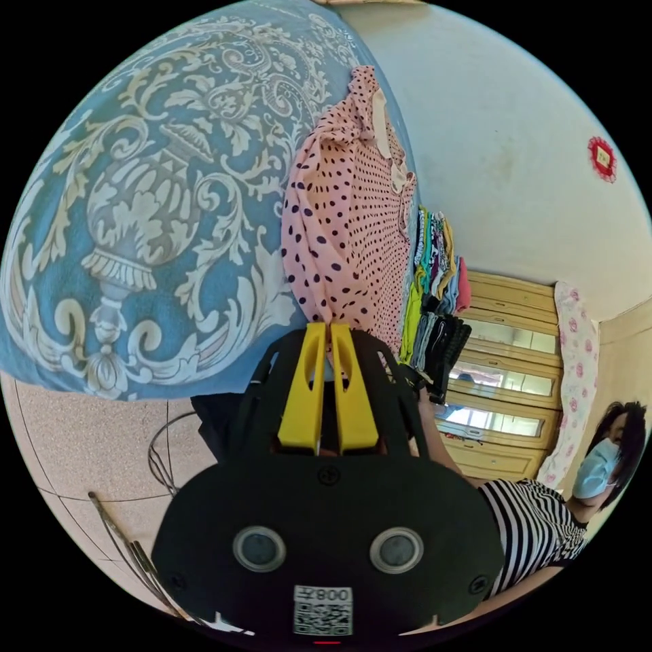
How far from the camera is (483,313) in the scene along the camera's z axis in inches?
50.14

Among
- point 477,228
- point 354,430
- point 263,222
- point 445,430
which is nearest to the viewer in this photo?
point 354,430

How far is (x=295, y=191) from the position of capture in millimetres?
129

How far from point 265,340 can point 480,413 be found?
6.006 feet

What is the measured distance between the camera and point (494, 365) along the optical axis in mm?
1190

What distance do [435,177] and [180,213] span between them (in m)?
1.122

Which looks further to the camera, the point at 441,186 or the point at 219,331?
the point at 441,186

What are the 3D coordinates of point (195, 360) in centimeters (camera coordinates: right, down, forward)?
(-8.2, 1.9, 9.9)

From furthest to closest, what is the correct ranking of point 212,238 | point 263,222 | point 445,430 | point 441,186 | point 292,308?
1. point 445,430
2. point 441,186
3. point 292,308
4. point 263,222
5. point 212,238

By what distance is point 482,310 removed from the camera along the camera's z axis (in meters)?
1.278

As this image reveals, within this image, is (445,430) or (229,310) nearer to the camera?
(229,310)

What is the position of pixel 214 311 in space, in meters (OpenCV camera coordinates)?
(-0.071, -0.011, 0.105)

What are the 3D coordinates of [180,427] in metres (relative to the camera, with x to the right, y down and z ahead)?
(-0.528, 0.345, 0.497)

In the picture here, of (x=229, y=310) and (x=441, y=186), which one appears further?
(x=441, y=186)

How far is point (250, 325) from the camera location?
5.05 inches

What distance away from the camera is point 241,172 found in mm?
96

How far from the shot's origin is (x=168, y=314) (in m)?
0.080

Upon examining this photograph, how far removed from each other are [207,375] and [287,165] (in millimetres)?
181

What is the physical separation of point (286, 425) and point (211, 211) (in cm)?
12.2

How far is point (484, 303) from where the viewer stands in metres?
1.277

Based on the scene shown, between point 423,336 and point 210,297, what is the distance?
1.157 metres

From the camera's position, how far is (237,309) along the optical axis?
0.118m

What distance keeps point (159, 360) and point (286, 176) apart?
170 mm
